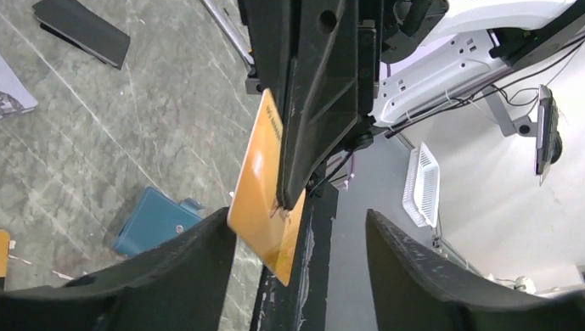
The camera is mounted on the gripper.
Seen from the camera, the point at [580, 102] lies at a depth of 1.08 metres.
Of the point at [566, 238] and the point at [25, 218], the lower depth value goes to the point at [25, 218].
Checking the point at [74, 30] against the point at [295, 57], the one with less depth is the point at [295, 57].
From where the picture was taken, the point at [584, 92] is about 1.05 metres away.
The point at [142, 197] has a depth from the camera of 0.39 metres.
The point at [566, 238] and the point at [580, 102] sit about 1.01 metres from each other.
In the real scene, the point at [25, 218] and the point at [584, 92] are separated by 1.35 metres, point to point.
